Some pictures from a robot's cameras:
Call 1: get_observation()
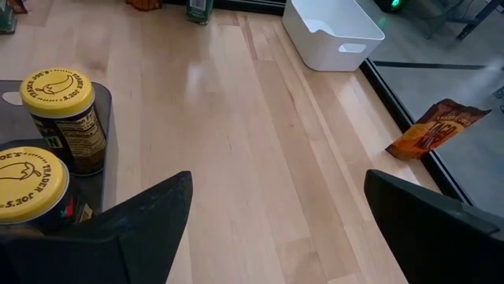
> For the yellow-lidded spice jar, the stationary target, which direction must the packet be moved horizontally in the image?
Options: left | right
left
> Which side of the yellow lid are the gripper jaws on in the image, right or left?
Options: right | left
right
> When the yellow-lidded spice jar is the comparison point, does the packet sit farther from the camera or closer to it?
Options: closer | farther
farther
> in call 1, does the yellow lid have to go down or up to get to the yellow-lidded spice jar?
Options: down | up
up
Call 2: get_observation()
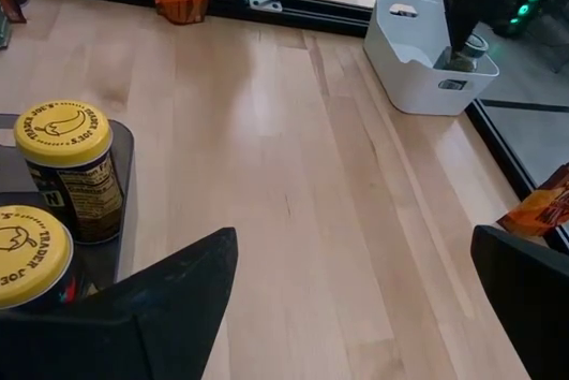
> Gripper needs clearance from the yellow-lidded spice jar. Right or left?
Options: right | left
right
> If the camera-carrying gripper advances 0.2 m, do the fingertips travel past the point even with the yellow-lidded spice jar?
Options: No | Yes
Yes
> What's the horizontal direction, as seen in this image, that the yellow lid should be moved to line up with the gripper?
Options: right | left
right
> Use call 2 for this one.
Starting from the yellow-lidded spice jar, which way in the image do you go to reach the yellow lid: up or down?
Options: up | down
down
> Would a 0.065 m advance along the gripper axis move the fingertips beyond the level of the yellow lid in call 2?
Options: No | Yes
Yes
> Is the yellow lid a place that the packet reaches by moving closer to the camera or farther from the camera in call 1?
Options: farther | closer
closer
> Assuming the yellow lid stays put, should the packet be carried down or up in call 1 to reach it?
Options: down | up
down
